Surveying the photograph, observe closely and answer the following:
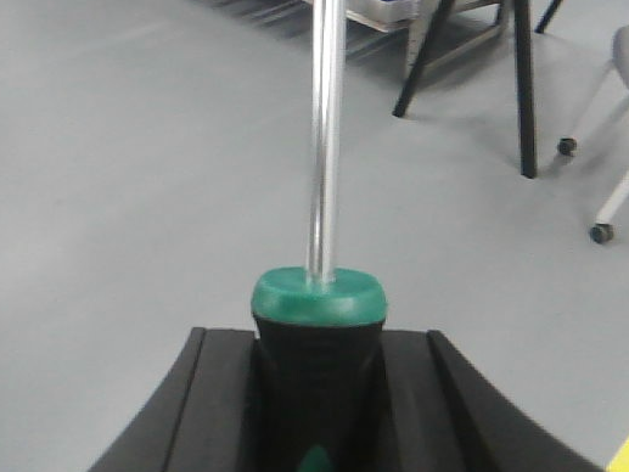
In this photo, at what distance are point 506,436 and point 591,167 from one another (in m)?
2.095

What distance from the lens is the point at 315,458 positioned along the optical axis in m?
0.108

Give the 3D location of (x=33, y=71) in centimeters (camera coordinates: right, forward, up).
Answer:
(-117.0, 250.9, 68.9)

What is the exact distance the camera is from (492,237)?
67.88 inches

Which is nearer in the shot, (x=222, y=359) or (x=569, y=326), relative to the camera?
(x=222, y=359)

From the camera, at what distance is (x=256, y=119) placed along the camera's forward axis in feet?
7.288

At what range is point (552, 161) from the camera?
2000 mm

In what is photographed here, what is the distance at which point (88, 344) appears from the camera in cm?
145.9

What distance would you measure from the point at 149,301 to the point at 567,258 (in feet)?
3.706

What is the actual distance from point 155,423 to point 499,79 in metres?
2.544

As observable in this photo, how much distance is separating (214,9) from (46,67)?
0.899 meters

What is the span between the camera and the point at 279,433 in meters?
0.109

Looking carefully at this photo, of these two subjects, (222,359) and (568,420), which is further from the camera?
(568,420)

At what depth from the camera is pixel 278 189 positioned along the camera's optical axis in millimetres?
1905

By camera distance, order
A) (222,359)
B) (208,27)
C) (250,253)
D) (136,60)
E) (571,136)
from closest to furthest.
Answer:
(222,359) → (250,253) → (571,136) → (136,60) → (208,27)

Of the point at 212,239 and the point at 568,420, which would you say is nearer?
the point at 568,420

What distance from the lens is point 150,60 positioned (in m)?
2.591

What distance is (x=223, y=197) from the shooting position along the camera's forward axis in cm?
187.6

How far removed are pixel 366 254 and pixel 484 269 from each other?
0.320m

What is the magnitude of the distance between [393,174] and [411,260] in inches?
15.79

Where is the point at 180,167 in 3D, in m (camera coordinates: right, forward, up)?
(-0.446, 1.998, 0.230)

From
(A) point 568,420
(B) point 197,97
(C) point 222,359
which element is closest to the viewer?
(C) point 222,359

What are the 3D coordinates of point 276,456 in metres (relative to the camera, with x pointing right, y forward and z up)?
(-0.007, 0.109, -0.039)
